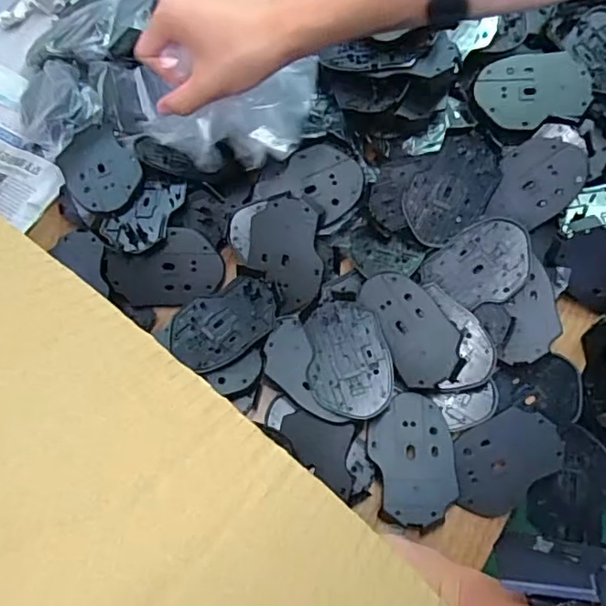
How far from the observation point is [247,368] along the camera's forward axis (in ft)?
1.72

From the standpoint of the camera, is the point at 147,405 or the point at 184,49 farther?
the point at 184,49

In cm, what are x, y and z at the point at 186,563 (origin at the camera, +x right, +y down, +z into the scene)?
(-4.1, 9.2, 19.9)

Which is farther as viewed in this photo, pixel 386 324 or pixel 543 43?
pixel 543 43

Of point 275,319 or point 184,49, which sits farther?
point 275,319

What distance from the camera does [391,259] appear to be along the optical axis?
558mm

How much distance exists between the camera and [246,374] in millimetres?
521

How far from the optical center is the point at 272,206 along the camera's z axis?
54.0cm

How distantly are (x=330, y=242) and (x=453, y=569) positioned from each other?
0.31 m

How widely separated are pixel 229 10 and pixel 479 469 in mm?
425

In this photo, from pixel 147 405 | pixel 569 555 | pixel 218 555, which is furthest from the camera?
pixel 569 555

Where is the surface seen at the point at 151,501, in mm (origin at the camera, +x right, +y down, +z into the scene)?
(-57, 74, 210)

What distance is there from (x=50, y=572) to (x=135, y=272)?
0.41 meters

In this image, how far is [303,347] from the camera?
0.52 m

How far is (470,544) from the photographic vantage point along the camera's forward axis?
1.604ft

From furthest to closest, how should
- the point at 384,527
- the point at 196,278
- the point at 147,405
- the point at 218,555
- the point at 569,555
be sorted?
the point at 196,278, the point at 384,527, the point at 569,555, the point at 147,405, the point at 218,555

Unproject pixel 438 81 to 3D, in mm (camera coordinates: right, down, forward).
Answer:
(127, -209, 530)

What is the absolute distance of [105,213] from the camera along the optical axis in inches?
22.03

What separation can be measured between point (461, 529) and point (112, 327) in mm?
372

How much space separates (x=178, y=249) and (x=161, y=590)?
401 millimetres

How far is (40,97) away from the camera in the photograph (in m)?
0.62

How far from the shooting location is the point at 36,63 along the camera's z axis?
66.4 centimetres

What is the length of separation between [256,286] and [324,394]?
0.12 m
